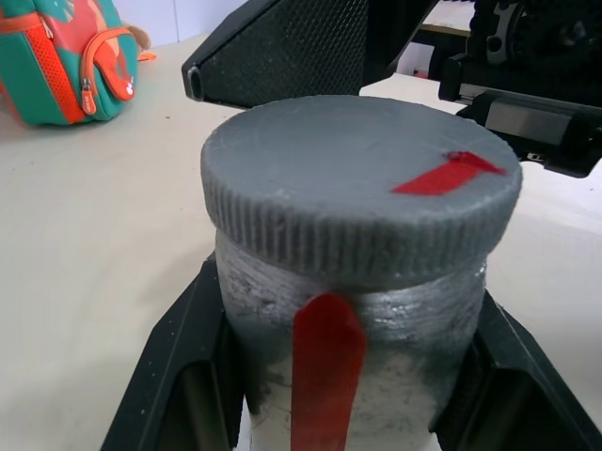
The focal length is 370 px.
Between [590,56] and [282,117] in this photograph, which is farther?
[590,56]

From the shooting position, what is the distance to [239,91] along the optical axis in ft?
0.243

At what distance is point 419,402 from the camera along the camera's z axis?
0.201 feet

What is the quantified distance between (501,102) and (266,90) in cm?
7.8

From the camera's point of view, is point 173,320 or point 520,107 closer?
point 173,320

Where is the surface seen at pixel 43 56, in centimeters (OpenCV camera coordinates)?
(-26.8, -17.8, 38.1)

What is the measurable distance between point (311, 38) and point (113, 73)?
43.4 centimetres

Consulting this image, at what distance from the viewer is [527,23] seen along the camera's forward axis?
10.3 cm

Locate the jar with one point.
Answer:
[348,367]

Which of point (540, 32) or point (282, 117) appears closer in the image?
point (282, 117)

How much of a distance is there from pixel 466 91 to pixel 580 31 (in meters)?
0.033

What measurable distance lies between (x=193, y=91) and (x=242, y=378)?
0.180 ft

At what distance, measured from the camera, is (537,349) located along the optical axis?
0.061 metres

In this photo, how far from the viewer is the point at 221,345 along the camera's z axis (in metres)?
0.060

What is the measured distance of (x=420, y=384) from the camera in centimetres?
5.9

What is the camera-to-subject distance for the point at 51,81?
0.397 meters

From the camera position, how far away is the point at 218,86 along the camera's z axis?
0.071 metres

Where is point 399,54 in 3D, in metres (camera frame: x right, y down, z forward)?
(0.029, -0.051, 0.108)
